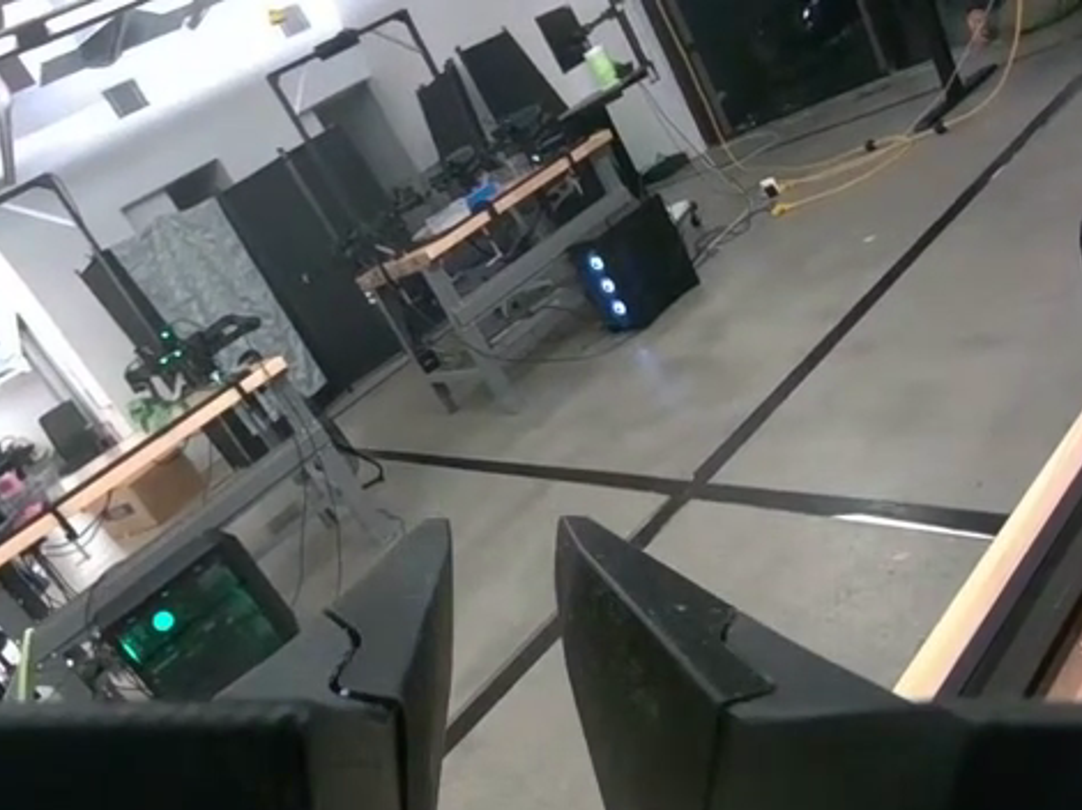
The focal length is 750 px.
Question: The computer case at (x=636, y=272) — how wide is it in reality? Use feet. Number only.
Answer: 1.8

